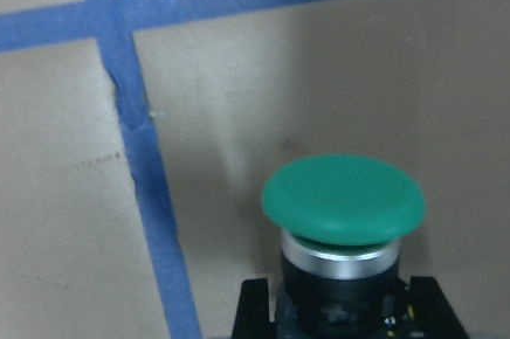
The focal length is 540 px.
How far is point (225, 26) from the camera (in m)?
0.148
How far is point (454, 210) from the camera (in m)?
0.166
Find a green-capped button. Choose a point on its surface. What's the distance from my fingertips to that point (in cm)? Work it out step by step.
Where the fingertips would meet: pixel (337, 311), depth ≈ 16.0 cm
Green-capped button: pixel (335, 199), depth ≈ 12.8 cm
Forward = object depth − fingertip depth = 12.8 − 16.0 = -3.2 cm
Right of the fingertips ≈ -0.3 cm
Down from the fingertips ≈ -3.8 cm
Total distance = √(forward² + right² + down²) = √((-3.2)² + (-0.3)² + (-3.8)²) = 5.0 cm
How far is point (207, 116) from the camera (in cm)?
15.5
